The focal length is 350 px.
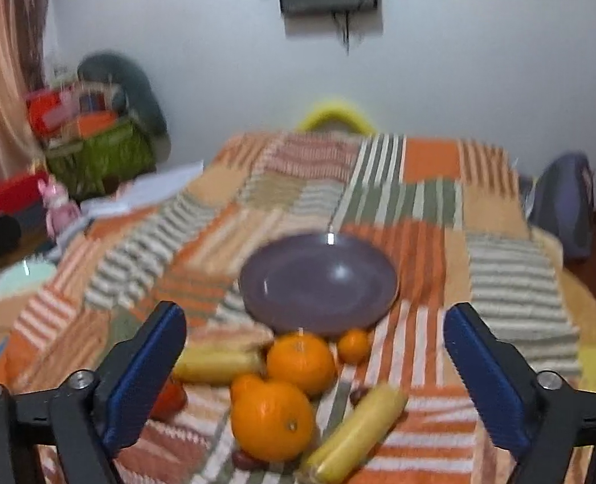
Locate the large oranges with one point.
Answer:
(272, 419)

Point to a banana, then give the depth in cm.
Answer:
(358,430), 24.5 cm

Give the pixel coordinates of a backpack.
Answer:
[563,202]

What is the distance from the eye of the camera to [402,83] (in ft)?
4.274

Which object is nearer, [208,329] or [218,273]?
[208,329]

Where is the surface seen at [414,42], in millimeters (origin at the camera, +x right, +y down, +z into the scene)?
(463, -793, 1191)

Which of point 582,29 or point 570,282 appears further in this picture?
point 582,29

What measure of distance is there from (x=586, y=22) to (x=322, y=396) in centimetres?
167.1

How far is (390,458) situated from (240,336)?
0.607ft

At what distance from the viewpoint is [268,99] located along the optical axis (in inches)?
58.77

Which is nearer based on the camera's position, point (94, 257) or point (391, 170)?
point (94, 257)

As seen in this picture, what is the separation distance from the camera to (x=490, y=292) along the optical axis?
14.98 inches

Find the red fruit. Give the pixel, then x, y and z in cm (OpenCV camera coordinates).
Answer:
[170,399], at (-11.5, 14.3, 28.1)

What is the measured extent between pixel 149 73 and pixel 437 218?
1.651 metres

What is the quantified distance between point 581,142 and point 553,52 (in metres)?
0.437

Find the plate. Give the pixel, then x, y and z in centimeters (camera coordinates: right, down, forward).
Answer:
(318, 282), at (2.5, 5.1, 43.9)

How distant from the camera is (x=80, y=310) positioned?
1.454ft

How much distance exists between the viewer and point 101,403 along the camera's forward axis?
6.8cm

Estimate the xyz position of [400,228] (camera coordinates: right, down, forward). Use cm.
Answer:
(15.3, -1.9, 51.1)

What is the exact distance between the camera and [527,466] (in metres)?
0.048

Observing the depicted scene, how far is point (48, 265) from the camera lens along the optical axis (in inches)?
29.82

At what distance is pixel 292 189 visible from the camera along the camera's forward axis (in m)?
0.660
